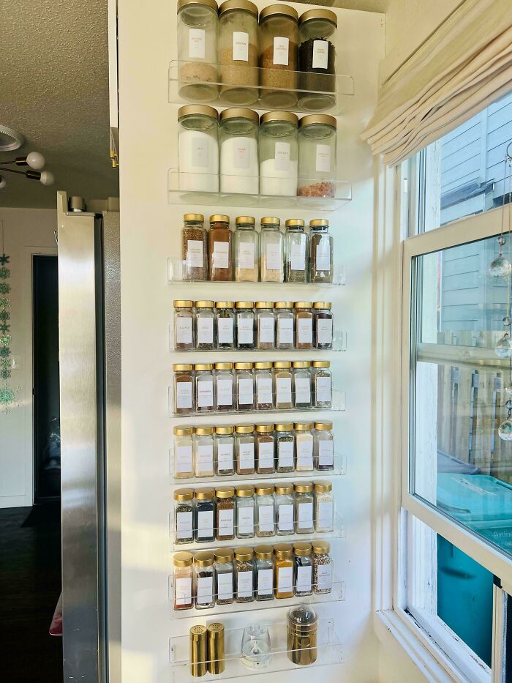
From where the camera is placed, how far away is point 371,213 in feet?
4.77

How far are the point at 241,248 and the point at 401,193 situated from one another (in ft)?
1.78

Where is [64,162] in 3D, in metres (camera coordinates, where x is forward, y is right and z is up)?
(3.01, -1.24, 1.15)

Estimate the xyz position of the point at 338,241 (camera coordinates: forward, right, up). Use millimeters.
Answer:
(1441, 254, 309)

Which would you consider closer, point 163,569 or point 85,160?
point 163,569

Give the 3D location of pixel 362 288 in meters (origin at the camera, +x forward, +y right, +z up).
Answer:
(1.46, 0.33, 0.17)

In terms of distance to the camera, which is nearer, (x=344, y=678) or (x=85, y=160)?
(x=344, y=678)

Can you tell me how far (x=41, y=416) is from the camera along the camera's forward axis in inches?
163

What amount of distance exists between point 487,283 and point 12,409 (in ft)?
13.0

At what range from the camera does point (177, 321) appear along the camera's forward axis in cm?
127

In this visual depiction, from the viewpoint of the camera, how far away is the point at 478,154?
1124 millimetres

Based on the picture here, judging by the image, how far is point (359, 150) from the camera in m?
1.45

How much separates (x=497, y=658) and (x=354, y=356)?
2.68ft

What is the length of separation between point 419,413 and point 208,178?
2.98 ft

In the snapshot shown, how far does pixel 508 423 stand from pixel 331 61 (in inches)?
40.5

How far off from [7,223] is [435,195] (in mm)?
3780

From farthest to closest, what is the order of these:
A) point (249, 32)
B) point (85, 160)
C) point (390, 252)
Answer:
point (85, 160) > point (390, 252) > point (249, 32)

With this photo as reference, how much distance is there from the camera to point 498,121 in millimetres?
1043

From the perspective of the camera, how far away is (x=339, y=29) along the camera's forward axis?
141cm

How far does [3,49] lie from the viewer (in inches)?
71.4

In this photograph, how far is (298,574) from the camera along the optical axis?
136 centimetres

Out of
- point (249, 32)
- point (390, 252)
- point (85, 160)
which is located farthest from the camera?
point (85, 160)

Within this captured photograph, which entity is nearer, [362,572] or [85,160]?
[362,572]
